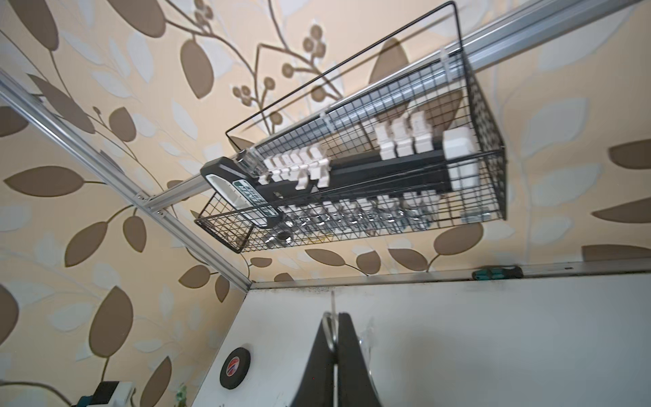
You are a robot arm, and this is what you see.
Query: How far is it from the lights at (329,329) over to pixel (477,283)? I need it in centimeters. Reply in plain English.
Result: Roughly 50.7 cm.
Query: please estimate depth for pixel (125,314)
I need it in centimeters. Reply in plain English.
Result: It's 60.7 cm away.
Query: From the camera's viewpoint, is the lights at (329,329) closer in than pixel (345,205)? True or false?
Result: True.
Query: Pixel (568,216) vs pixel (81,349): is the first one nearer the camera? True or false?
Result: True.
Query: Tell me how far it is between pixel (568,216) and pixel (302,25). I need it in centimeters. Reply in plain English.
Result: My estimate is 51.0 cm.
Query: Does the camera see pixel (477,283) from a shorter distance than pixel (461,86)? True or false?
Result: False.
